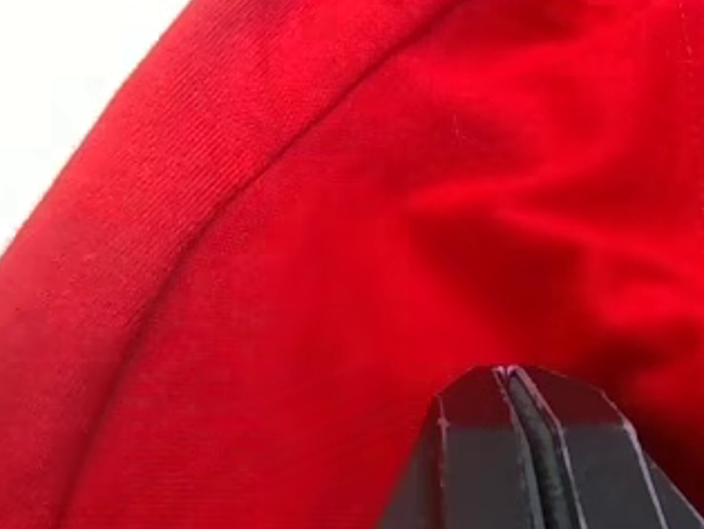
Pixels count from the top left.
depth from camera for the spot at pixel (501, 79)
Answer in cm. approximately 11.5 centimeters
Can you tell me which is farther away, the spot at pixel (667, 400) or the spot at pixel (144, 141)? the spot at pixel (144, 141)
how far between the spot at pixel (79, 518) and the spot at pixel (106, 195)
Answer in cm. approximately 3.7 centimeters
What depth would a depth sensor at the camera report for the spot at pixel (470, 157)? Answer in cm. approximately 10.9 centimeters
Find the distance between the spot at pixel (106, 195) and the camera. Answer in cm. approximately 10.3 centimeters
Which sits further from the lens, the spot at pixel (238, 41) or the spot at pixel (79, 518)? the spot at pixel (238, 41)
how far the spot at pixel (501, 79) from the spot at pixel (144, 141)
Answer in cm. approximately 4.6 centimeters
